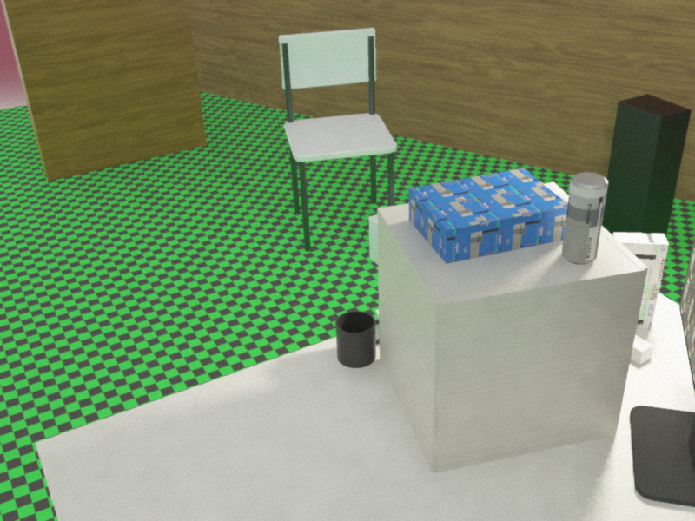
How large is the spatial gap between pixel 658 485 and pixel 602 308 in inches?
11.94

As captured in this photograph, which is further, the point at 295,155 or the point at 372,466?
the point at 295,155

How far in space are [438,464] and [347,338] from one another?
32.2 cm

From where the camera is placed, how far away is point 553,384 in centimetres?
127.8

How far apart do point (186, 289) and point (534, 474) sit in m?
2.23

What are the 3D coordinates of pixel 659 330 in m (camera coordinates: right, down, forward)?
(0.638, 0.143, 1.629)

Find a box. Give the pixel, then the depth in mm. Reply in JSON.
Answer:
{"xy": [486, 214], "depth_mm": 1242}

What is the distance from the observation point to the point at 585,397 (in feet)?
4.30

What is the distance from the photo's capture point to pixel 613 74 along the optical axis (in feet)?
12.35

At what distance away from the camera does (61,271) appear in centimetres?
345.7

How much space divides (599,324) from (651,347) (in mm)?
361

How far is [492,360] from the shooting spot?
1220mm

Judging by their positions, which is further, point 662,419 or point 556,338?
point 662,419

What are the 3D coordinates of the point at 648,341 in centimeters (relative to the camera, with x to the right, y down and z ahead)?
(60.3, 16.3, 159.8)

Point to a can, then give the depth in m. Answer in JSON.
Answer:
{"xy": [584, 218], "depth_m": 1.177}

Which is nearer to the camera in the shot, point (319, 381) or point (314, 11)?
point (319, 381)

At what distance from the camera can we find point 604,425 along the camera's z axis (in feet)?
4.45

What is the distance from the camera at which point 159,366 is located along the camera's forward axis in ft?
9.41

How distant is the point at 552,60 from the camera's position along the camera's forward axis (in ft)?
12.82
